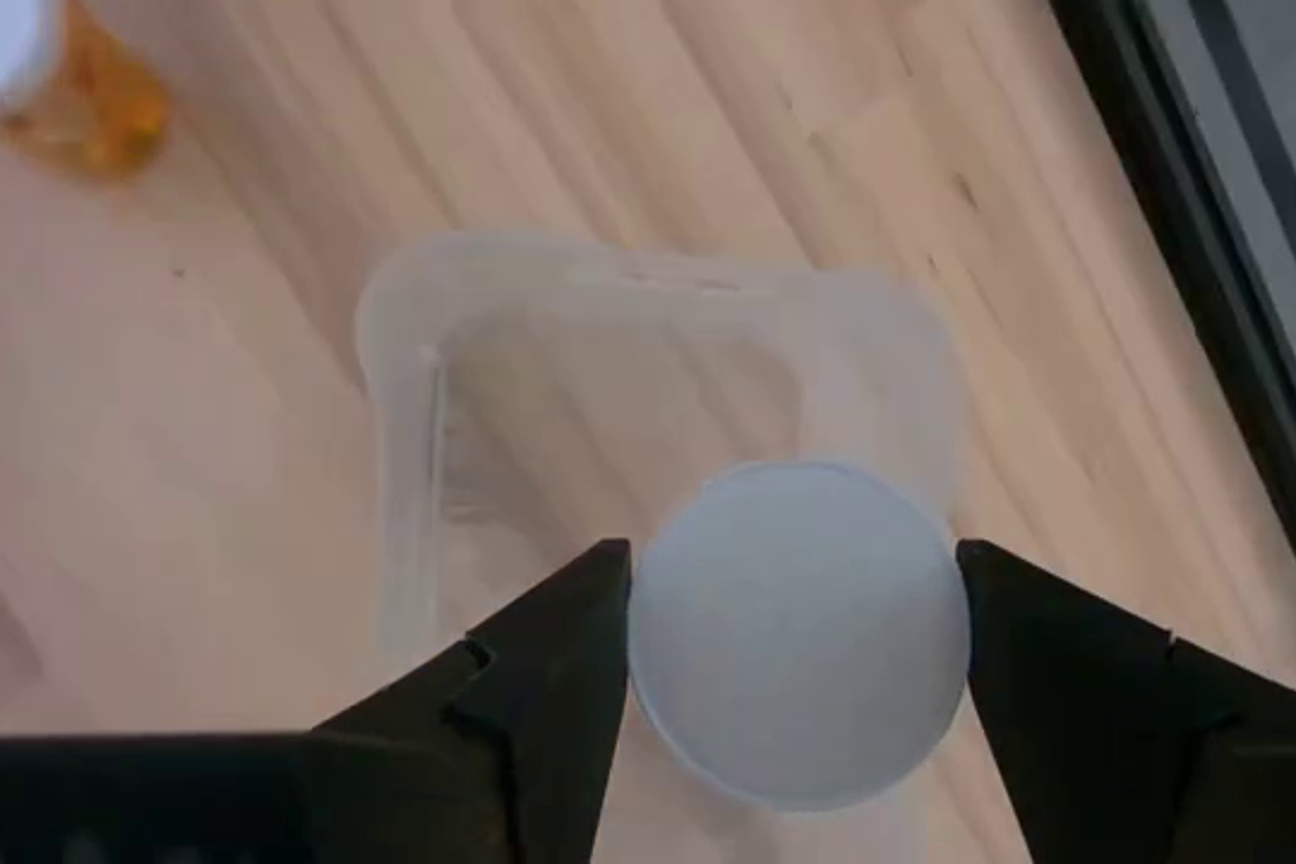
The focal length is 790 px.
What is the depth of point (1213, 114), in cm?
130.6
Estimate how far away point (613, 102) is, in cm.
24.9
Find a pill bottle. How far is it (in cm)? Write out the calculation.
Position in the image: (800, 630)
Edges: (799, 462), (799, 810)
Size in pixels = 810 - 462 = 348 px
True size ≈ 4.4 cm
Distance from the camera = focal length · true size / size in pixels = 790 · 4.4 / 348 = 10.0 cm
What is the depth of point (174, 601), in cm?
22.5
